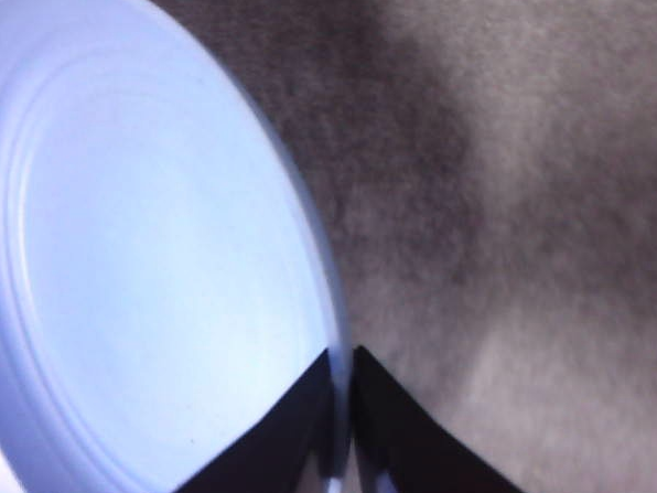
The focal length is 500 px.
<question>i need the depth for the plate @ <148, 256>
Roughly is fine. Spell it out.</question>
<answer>one hundred sixty-three millimetres</answer>
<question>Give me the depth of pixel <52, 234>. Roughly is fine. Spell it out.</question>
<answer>one hundred ninety millimetres</answer>
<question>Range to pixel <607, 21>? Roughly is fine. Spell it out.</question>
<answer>one hundred twelve millimetres</answer>
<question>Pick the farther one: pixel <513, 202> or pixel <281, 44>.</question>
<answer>pixel <281, 44></answer>
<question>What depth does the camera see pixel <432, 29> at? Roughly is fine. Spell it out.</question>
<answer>one hundred thirty-two millimetres</answer>
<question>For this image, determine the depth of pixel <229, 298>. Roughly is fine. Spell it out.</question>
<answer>one hundred forty-seven millimetres</answer>
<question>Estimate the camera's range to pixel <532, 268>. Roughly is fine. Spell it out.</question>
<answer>one hundred twenty-nine millimetres</answer>
